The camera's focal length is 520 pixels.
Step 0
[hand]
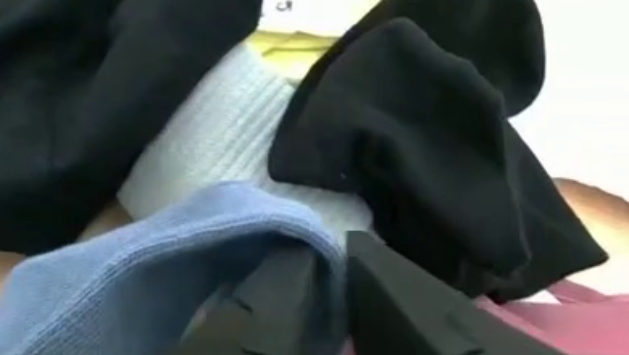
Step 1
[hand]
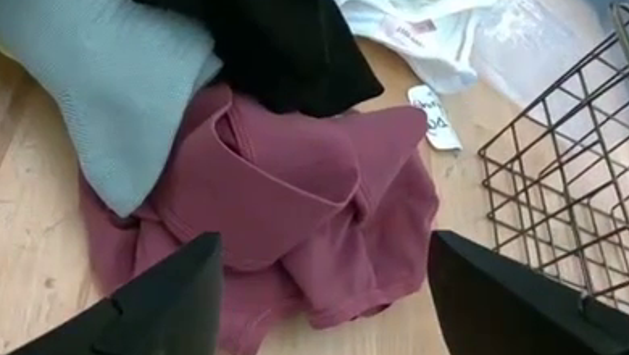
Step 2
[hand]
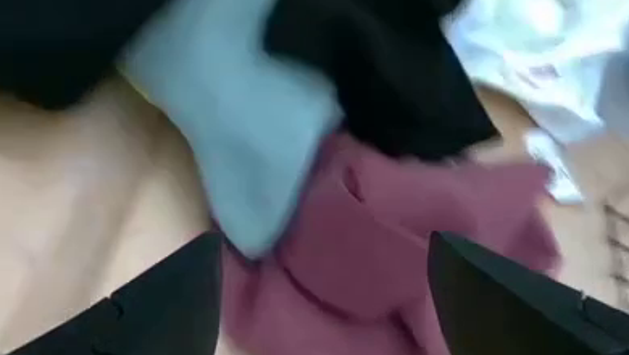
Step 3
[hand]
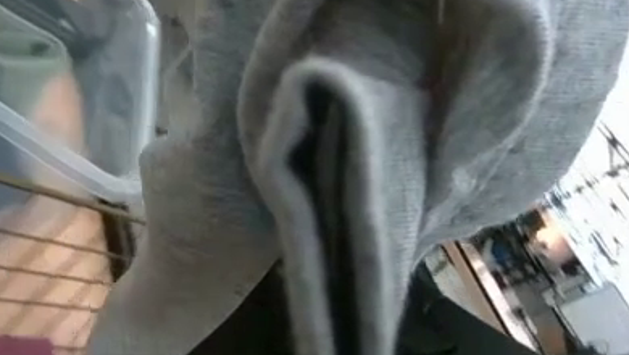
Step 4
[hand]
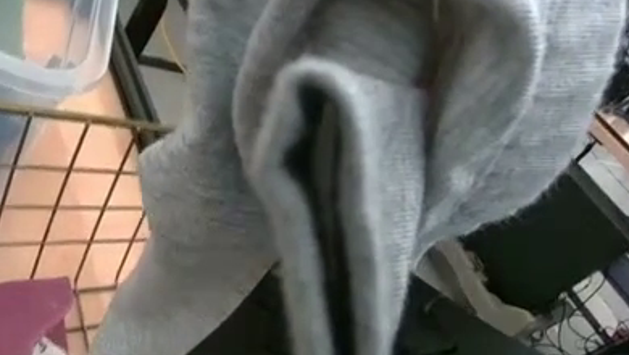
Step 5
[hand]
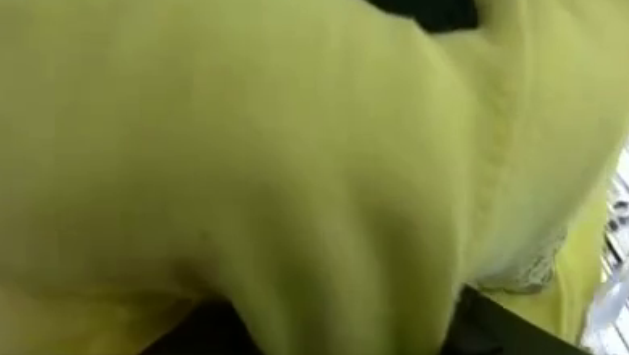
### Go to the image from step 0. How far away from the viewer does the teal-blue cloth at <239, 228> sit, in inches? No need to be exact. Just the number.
4

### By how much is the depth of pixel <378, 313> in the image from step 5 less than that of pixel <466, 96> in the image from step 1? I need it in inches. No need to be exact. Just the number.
14

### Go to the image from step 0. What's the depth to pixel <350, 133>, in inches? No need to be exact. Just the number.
7

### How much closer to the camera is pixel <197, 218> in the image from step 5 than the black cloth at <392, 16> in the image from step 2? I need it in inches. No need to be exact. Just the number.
6

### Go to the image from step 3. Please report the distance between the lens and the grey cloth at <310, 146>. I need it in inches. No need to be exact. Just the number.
3

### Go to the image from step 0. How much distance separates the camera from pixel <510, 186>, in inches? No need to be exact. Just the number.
7

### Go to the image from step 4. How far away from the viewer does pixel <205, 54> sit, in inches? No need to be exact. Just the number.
4

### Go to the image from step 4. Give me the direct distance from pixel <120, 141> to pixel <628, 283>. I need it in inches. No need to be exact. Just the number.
85

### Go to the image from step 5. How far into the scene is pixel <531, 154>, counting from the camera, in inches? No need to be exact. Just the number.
3

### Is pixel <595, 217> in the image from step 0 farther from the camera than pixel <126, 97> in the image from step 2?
Yep.

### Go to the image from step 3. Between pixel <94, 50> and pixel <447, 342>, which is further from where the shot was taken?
pixel <94, 50>

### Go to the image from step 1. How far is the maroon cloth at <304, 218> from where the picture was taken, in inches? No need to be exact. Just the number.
8

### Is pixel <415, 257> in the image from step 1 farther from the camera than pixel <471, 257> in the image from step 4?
Nope.

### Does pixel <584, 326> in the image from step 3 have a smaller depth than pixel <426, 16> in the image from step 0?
Nope.

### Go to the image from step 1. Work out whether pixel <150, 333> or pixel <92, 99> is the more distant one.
pixel <92, 99>

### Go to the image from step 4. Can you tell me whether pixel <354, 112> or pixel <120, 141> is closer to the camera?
pixel <354, 112>

